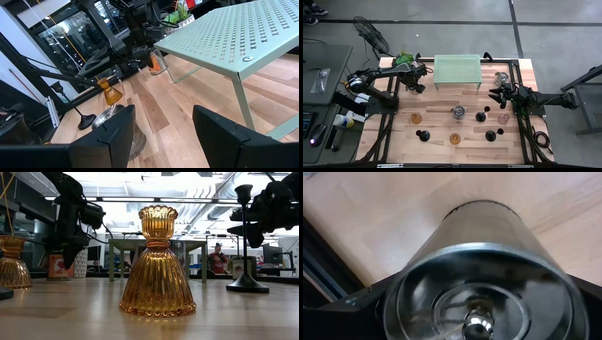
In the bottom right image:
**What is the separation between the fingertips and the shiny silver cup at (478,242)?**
58 mm

